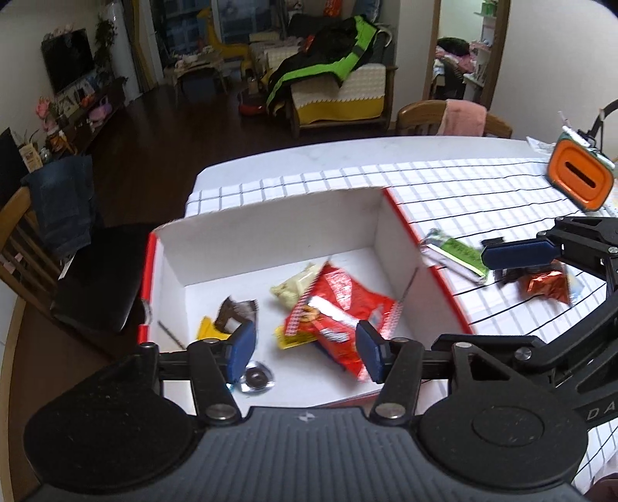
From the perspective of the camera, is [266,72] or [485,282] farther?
[266,72]

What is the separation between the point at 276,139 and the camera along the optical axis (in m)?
2.029

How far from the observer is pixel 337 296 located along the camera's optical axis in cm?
27.9

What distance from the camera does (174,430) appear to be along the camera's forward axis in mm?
49

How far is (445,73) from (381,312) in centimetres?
366.9

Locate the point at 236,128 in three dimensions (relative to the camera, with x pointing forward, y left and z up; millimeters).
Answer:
(2204, 575, 1086)

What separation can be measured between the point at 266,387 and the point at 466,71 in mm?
3683

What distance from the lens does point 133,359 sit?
7.8cm

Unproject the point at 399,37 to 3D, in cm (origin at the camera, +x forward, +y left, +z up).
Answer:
(155.9, -67.8, 159.3)

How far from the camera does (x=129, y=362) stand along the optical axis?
0.075 meters

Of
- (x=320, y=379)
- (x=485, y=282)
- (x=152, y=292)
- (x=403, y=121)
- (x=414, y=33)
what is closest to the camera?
(x=152, y=292)

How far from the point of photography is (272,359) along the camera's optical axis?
0.305 meters

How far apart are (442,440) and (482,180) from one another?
24.22 inches

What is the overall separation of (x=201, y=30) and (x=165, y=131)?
2486mm

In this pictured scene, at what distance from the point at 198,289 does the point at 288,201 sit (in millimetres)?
169

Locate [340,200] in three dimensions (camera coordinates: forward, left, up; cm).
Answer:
(32.7, -3.9, 6.6)

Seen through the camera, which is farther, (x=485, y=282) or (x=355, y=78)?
(x=355, y=78)

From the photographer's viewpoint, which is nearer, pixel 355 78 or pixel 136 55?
pixel 355 78

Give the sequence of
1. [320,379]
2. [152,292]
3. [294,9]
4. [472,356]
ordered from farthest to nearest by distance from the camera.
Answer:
1. [294,9]
2. [320,379]
3. [152,292]
4. [472,356]

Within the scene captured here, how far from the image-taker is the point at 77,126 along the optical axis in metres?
1.973

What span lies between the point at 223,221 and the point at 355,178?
0.287 m

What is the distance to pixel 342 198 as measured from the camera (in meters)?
0.325

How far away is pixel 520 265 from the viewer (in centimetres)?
14.8
